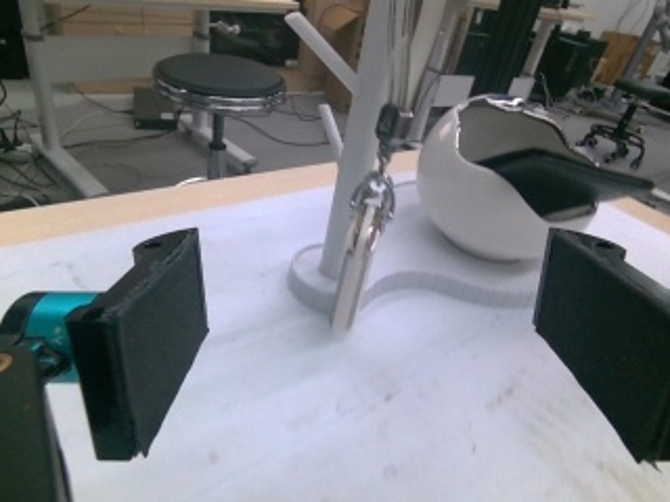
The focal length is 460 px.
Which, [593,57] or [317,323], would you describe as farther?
[593,57]

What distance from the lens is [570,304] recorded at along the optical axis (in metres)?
0.094

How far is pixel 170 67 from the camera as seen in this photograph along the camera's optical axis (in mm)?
1061

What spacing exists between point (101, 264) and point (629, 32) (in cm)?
464.0

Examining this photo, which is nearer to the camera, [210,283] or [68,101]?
[210,283]

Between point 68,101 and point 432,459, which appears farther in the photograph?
point 68,101

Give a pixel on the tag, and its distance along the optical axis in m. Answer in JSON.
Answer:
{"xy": [359, 260], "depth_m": 0.241}

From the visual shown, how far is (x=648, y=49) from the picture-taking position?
351.0 centimetres

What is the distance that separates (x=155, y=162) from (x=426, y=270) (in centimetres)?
166.4

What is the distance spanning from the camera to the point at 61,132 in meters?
1.810

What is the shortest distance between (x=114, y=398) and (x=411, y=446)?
185 millimetres

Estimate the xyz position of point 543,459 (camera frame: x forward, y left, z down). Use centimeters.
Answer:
(23.0, -10.6, 10.6)

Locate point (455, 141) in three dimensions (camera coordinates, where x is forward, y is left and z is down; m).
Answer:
(0.309, -0.082, -0.075)

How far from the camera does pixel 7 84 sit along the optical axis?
84.00 inches

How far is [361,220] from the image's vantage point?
23.3cm

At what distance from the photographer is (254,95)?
1048 millimetres

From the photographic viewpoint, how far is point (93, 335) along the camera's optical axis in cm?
6.6

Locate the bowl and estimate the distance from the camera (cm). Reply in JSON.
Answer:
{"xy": [474, 210], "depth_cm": 31.3}

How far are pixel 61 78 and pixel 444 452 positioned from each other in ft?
5.774
